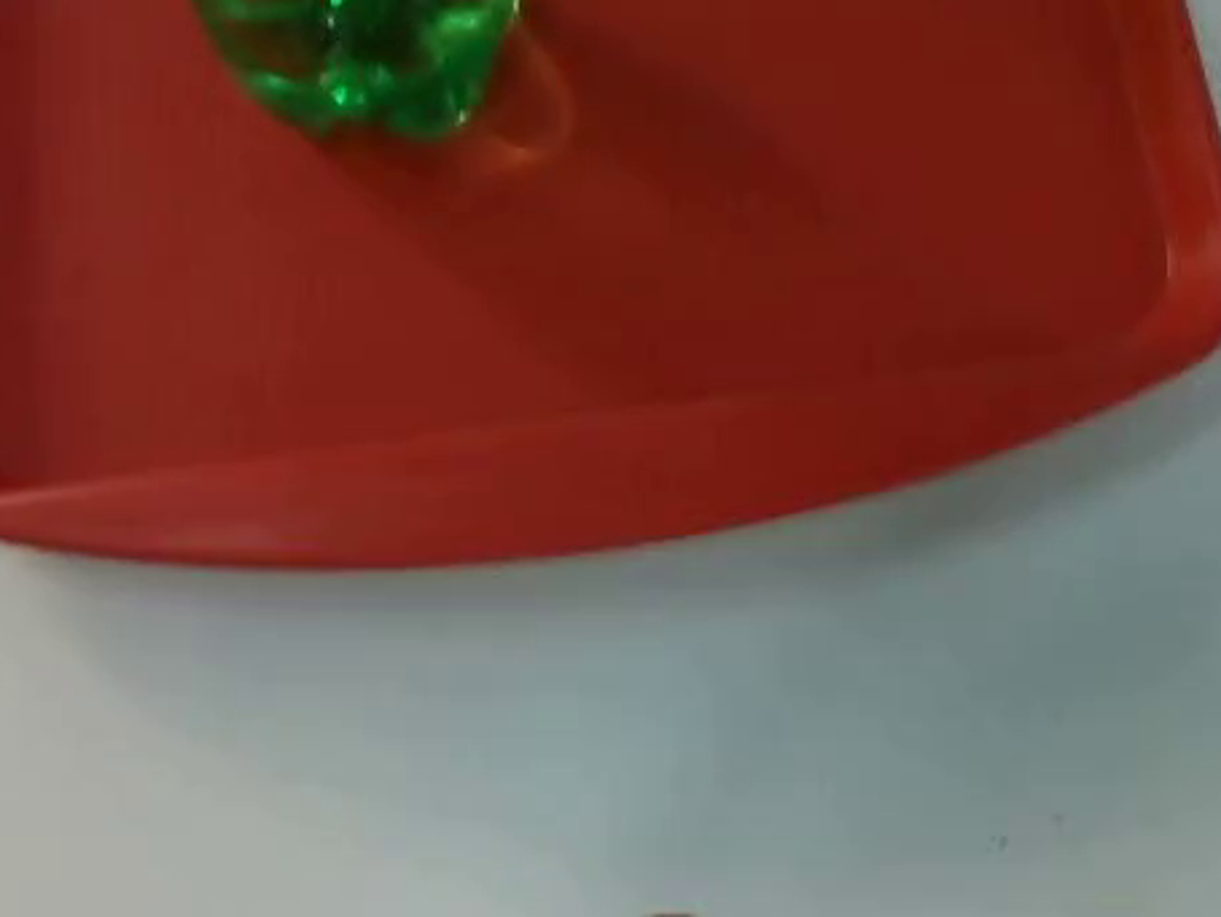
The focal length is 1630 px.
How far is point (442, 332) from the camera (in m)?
0.319
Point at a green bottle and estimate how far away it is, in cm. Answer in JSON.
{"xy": [353, 4], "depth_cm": 30.1}
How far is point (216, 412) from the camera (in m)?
0.313
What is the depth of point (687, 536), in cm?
28.4
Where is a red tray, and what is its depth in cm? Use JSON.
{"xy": [880, 211], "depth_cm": 32.8}
